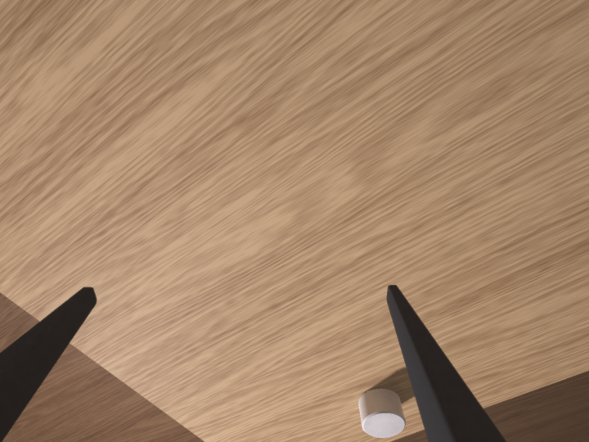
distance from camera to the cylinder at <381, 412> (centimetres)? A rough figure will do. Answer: It's about 30 cm away.
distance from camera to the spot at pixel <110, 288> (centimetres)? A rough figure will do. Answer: It's about 28 cm away.
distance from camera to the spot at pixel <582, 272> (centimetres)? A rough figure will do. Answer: It's about 26 cm away.
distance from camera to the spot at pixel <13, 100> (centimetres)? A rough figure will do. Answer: It's about 21 cm away.
